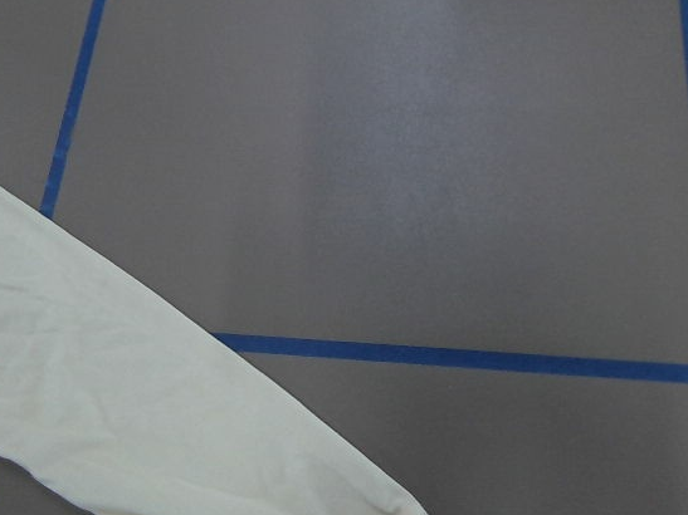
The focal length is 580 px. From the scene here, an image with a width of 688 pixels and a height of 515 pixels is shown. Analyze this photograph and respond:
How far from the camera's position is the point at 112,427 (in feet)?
1.068

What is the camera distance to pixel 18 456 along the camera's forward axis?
1.065 ft

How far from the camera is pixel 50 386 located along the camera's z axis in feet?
1.099

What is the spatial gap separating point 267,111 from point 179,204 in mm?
83

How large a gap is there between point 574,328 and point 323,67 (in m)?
0.224

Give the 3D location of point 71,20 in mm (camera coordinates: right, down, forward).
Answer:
(-195, -169, 410)

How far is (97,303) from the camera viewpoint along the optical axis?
1.140 ft

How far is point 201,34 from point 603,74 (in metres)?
0.263

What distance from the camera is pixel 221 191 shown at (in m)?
0.363

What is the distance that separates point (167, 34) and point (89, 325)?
206mm

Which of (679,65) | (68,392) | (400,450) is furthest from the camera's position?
(679,65)

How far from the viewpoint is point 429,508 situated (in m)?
0.303

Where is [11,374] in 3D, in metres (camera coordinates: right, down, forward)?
(-0.197, 0.070, 0.339)

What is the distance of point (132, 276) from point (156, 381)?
0.066 meters

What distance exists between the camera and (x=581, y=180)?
348mm

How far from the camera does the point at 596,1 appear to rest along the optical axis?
15.04 inches

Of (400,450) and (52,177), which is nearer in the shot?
(400,450)

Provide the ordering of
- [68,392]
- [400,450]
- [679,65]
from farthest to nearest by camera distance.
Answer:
[679,65], [68,392], [400,450]

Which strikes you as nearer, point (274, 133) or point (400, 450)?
point (400, 450)

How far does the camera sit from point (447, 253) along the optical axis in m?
0.341

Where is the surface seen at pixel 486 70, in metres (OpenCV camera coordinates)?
(0.090, -0.119, 0.373)

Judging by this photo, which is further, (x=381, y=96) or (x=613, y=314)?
(x=381, y=96)

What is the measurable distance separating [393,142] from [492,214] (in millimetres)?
75
